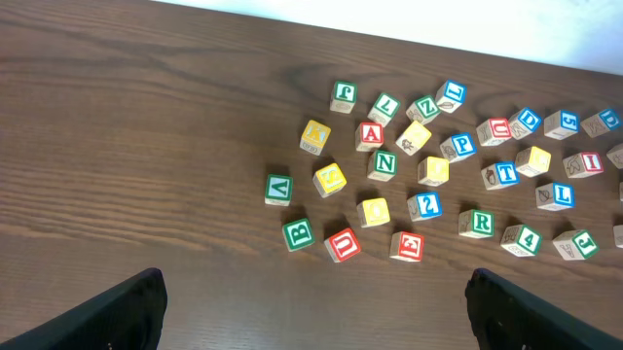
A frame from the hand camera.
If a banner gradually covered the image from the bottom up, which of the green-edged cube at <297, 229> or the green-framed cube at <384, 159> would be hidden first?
the green-edged cube

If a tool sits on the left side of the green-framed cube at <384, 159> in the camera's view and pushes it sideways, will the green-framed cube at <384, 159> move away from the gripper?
yes

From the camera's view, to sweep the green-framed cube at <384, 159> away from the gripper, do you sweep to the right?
yes

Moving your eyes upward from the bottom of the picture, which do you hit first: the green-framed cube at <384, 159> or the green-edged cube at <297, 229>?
the green-edged cube

